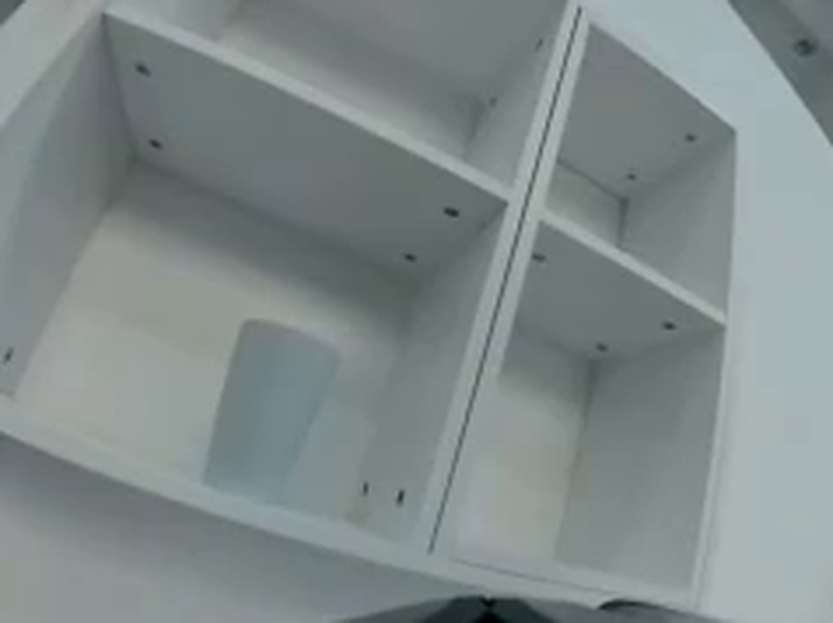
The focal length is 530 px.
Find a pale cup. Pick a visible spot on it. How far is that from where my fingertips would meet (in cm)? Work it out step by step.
Where the fingertips would meet: at (514, 577), depth ≈ 11.0 cm
Pale cup: at (274, 411), depth ≈ 35.6 cm
Ahead = object depth − fingertip depth = 35.6 − 11.0 = 24.6 cm
Right of the fingertips ≈ -15.1 cm
Down from the fingertips ≈ 0.1 cm
Distance = √(ahead² + right² + down²) = √(24.6² + (-15.1)² + 0.1²) = 28.9 cm
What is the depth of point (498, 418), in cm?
67.1
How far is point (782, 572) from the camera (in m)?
0.861
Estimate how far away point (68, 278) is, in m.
0.483
